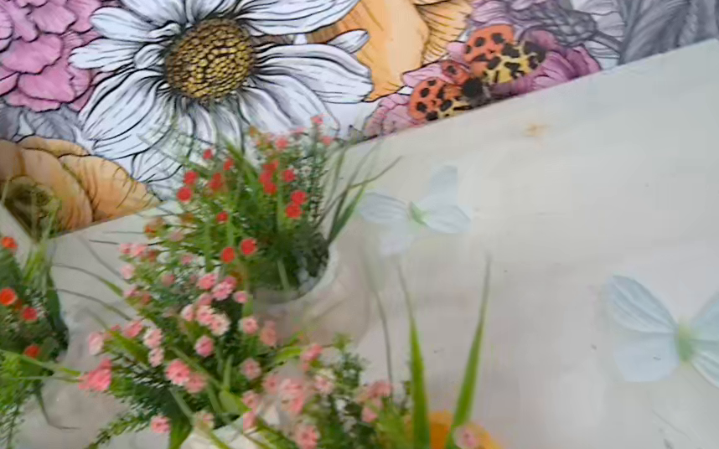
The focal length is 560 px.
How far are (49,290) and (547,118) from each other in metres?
0.46

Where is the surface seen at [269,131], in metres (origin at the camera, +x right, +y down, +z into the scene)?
(-0.100, -0.097, 0.628)

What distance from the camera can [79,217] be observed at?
2.262ft

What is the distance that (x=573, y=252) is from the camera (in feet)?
1.51

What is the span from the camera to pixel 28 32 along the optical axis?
20.90 inches

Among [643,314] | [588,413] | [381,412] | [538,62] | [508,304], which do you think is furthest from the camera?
[538,62]

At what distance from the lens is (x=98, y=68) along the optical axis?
0.56 metres

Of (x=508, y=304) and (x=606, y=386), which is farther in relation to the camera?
(x=508, y=304)

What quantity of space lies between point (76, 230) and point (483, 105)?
51.1cm

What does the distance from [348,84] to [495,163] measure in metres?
0.17

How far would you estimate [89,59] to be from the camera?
0.55m

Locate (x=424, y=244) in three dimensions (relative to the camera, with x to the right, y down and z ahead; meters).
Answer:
(0.059, 0.016, 0.510)

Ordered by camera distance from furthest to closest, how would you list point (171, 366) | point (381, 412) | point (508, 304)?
point (508, 304) → point (171, 366) → point (381, 412)

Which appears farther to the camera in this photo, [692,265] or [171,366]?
[692,265]

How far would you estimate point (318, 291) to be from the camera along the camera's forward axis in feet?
1.37

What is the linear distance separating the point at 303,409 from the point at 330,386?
1.5cm

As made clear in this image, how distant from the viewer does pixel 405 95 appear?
0.60m

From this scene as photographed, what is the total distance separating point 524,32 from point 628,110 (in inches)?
4.93

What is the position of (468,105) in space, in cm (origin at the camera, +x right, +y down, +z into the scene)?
(12.3, -12.4, 62.3)

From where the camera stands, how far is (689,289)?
16.32 inches

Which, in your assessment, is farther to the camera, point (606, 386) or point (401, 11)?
point (401, 11)

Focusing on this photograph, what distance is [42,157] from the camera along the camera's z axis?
629 millimetres

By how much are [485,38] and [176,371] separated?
42.6cm
